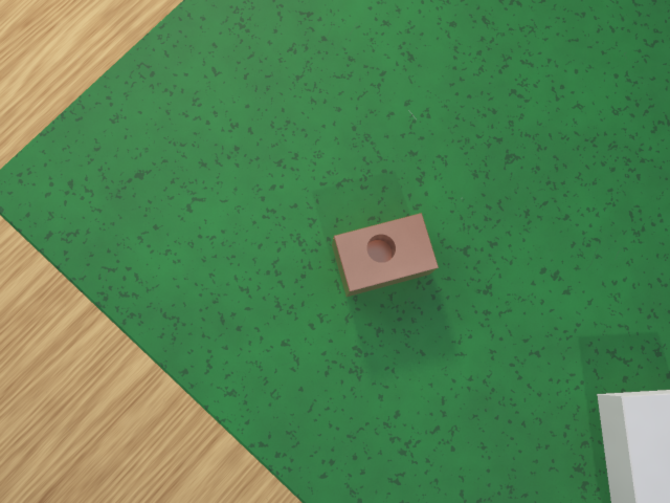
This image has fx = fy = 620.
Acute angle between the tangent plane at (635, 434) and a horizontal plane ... 0°
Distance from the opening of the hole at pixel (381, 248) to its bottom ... 19mm
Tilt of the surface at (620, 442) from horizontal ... 90°
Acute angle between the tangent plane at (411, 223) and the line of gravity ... 90°
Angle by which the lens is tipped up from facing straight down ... 11°
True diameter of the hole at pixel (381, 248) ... 20mm
